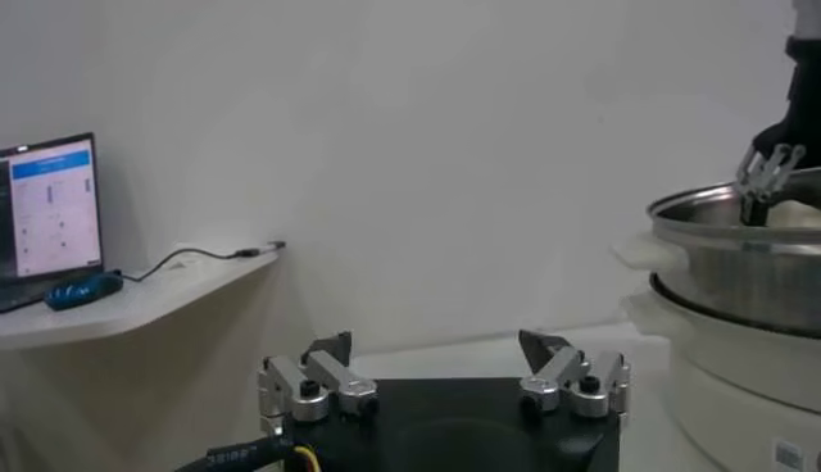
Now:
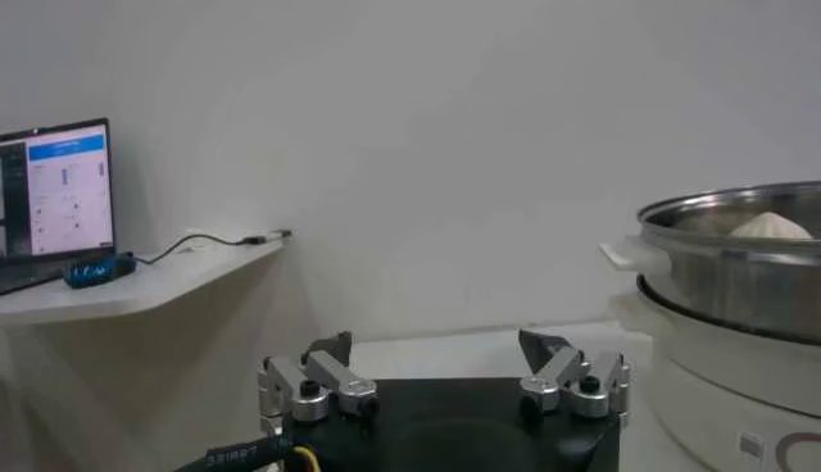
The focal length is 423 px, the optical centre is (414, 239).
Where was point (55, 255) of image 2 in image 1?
[41, 276]
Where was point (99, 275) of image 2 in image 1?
[82, 295]
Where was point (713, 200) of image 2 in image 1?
[729, 192]
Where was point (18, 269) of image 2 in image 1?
[4, 292]
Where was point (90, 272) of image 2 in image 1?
[73, 293]
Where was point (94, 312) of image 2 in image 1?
[74, 335]
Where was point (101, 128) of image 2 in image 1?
[87, 144]
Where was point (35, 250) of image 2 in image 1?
[20, 272]
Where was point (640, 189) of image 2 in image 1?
[645, 184]
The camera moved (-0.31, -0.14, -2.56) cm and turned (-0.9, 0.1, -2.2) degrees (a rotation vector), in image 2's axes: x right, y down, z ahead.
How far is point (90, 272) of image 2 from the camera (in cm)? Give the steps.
Same point in image 1: (73, 293)
Lens distortion: small
With the camera's turn undone = (73, 293) rotated by (0.9, -0.1, 2.2) degrees = (71, 273)
Parallax in x = 71 - 90 = -19 px
Pixels from centre = 71 - 414 = -343 px
Depth = (focal length × move right - pixels from centre × move ahead) / parallax = (423 × (-0.31) - (-343) × (-2.56)) / (-19) = (-131.13 - 878.08) / (-19) = -1009.21 / (-19) = 53.1 cm
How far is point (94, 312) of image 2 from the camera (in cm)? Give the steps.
Same point in image 1: (74, 335)
Lens distortion: small
With the camera's turn undone = (74, 335) rotated by (0.9, -0.1, 2.2) degrees = (71, 315)
Parallax in x = 71 - 94 = -23 px
Pixels from centre = 71 - 414 = -343 px
Depth = (focal length × move right - pixels from centre × move ahead) / parallax = (423 × (-0.31) - (-343) × (-2.56)) / (-23) = (-131.13 - 878.08) / (-23) = -1009.21 / (-23) = 43.9 cm
